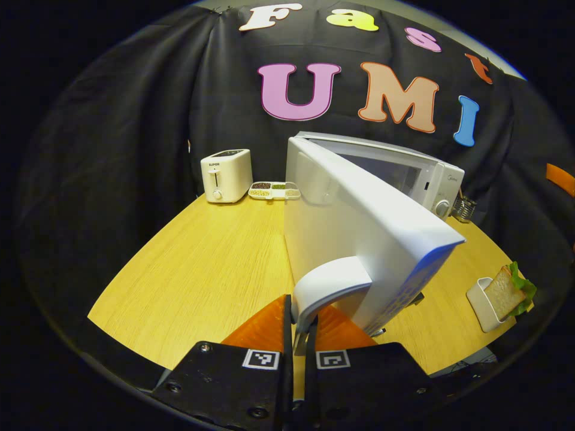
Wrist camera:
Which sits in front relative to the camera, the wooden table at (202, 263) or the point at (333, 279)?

The point at (333, 279).

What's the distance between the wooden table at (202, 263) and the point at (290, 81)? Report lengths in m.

0.725 m.

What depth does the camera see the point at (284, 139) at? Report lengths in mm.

680 mm.

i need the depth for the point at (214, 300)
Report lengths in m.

0.267 m.

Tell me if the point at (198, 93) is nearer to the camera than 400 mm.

No.

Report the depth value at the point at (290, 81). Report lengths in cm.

54.9 cm.

